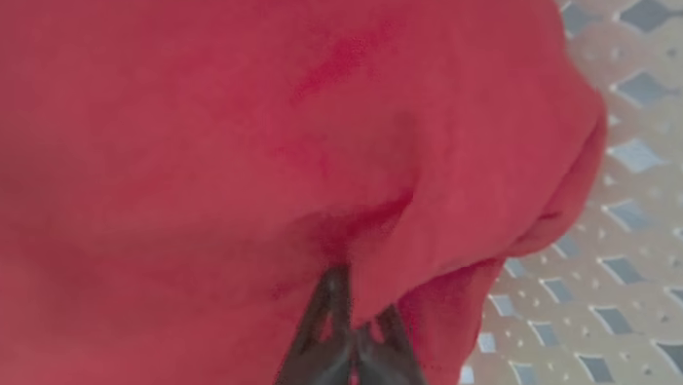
Question: So how far away from us is pixel x=605, y=208 in this picture? Round it.
Answer: 10 centimeters

Question: distance from camera to pixel x=615, y=184? Round it.
Answer: 9 centimeters

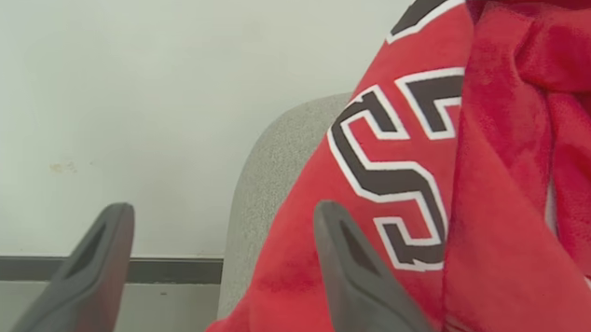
Question: So how far away from us is pixel x=38, y=202 in this picture? Round it.
Answer: 58 centimeters

Question: distance from camera to pixel x=237, y=82? Round it.
Answer: 49 centimeters

